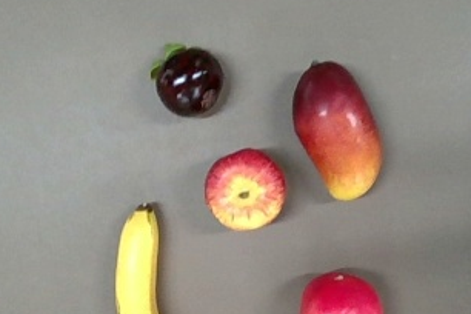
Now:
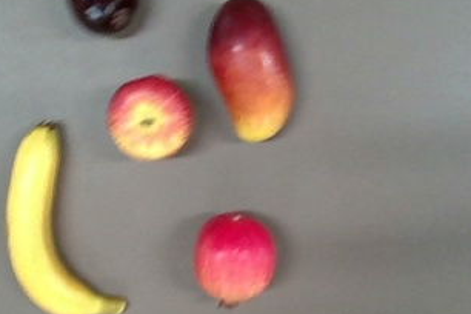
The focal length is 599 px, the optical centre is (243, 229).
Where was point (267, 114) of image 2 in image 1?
[359, 173]
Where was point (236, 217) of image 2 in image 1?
[339, 276]
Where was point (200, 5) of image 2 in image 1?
[282, 76]
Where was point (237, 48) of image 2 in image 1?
[323, 113]
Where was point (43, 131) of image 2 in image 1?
[144, 213]
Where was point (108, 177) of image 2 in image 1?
[208, 250]
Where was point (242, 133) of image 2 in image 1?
[336, 193]
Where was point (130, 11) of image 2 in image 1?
[216, 91]
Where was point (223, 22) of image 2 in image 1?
[306, 89]
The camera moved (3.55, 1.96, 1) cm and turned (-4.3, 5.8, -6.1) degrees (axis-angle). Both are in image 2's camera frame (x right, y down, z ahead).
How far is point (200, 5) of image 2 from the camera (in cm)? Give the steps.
Same point in image 1: (282, 76)
Lens distortion: small
Without the rotation = (282, 76) rotated by (4.3, -5.8, 6.1) degrees = (240, 30)
Disparity in x = 240 − 200 = 40 px
Pixels from centre = 240 − 243 = -3 px
Depth = (focal length × move right − pixels from centre × move ahead) / disparity = (599 × 3.55 − (-3) × 1) / 40 = (2126.45 − (-3)) / 40 = 2129.45 / 40 = 53.2 cm
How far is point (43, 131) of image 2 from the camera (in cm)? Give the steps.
Same point in image 1: (144, 213)
Lens distortion: small
Without the rotation = (144, 213) rotated by (4.3, -5.8, 6.1) degrees = (85, 153)
Disparity in x = 85 − 43 = 42 px
Pixels from centre = 85 − 243 = -158 px
Depth = (focal length × move right − pixels from centre × move ahead) / disparity = (599 × 3.55 − (-158) × 1) / 42 = (2126.45 − (-158)) / 42 = 2284.45 / 42 = 54.4 cm
